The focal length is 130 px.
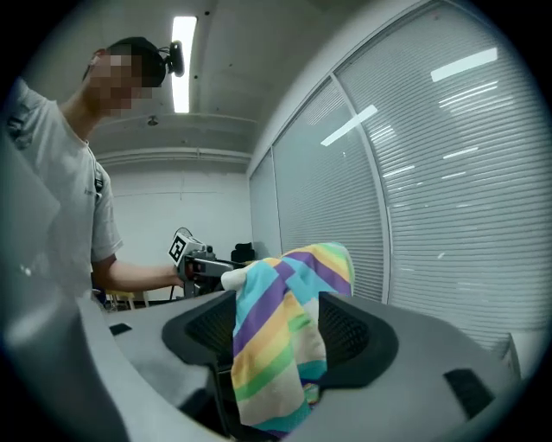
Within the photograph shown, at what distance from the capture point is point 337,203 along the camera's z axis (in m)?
0.799

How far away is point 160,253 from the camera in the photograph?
1.814 metres

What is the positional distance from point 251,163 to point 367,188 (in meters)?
2.125

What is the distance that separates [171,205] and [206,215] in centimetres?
69.0

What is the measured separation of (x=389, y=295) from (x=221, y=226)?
7.910 feet

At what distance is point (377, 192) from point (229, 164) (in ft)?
8.774

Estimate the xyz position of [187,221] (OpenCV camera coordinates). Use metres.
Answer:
(-1.595, 0.008, 2.081)

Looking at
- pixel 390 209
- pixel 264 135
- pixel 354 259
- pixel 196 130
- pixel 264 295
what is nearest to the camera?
pixel 264 295

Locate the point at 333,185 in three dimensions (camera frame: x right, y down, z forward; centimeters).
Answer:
(38.2, -24.0, 82.1)

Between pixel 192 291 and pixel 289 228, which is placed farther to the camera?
pixel 289 228

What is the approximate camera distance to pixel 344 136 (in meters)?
0.701

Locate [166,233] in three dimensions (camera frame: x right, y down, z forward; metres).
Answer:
(-1.945, 0.203, 1.912)

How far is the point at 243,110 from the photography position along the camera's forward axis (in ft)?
6.781

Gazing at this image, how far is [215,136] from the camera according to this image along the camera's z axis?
2.261 m

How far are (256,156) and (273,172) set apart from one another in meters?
0.730

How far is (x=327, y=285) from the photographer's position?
0.163 metres

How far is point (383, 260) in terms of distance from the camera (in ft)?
1.746

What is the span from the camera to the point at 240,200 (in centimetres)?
246.9

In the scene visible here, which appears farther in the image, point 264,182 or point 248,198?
point 248,198

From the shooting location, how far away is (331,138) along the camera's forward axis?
79.6 centimetres

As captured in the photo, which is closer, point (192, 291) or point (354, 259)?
point (192, 291)

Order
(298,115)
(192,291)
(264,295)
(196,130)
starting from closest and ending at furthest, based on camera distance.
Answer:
(264,295)
(192,291)
(298,115)
(196,130)

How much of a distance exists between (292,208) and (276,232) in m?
0.429
